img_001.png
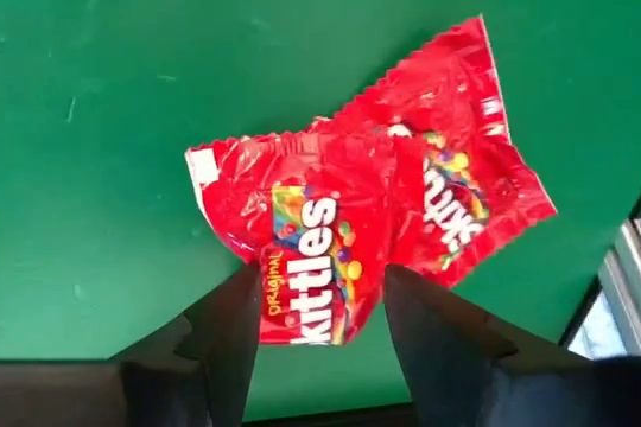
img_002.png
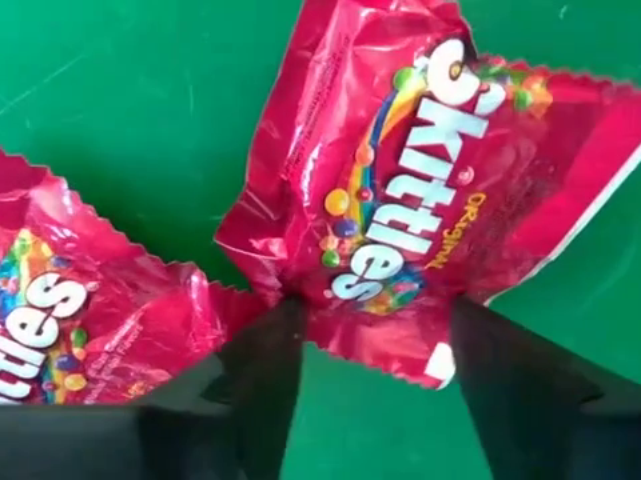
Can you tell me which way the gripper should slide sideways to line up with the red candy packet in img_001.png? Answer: Right
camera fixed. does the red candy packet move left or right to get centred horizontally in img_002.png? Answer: Left
